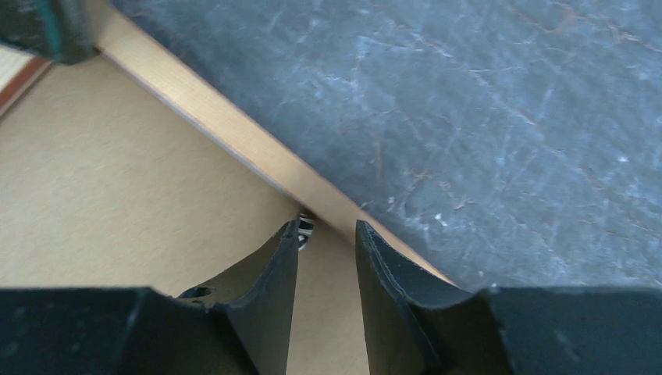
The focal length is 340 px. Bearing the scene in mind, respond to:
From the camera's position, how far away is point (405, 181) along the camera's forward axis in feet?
0.60

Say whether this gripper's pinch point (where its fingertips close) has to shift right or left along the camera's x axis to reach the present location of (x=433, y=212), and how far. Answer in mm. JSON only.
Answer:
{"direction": "right", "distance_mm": 60}

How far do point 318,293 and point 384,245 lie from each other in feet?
0.22

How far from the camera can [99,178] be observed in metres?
0.13

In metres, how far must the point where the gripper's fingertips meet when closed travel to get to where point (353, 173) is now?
0.04

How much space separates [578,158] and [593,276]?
0.08m

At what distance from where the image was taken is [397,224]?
183 mm

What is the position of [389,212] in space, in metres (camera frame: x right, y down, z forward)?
(0.032, 0.013, 0.181)

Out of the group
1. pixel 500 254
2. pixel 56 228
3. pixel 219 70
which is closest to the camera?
pixel 56 228

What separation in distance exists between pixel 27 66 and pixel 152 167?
0.05 metres

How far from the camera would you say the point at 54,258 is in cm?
12.9

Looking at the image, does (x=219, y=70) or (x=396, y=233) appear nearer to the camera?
(x=219, y=70)

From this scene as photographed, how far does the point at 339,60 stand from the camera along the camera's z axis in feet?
0.55

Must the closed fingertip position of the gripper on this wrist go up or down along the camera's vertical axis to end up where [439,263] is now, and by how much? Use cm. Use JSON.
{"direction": "down", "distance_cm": 2.6}

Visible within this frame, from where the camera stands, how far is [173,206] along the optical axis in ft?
0.46

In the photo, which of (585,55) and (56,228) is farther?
(585,55)

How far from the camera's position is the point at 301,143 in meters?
0.16

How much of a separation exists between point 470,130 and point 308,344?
145 mm

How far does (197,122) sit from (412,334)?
115 mm

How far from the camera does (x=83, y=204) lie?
131mm

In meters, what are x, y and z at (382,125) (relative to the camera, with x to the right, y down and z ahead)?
(0.028, -0.033, 0.176)

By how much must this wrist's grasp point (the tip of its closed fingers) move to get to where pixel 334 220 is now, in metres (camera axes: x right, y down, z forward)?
(0.003, -0.003, 0.001)

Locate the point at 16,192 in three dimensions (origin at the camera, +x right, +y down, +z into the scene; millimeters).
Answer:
(-116, 1, 124)

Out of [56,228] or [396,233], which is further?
[396,233]

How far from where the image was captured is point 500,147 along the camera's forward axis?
199 millimetres

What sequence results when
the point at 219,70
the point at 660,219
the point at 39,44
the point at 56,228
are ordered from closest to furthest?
1. the point at 39,44
2. the point at 56,228
3. the point at 219,70
4. the point at 660,219

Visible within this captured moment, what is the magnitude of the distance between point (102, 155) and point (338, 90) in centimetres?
10.7
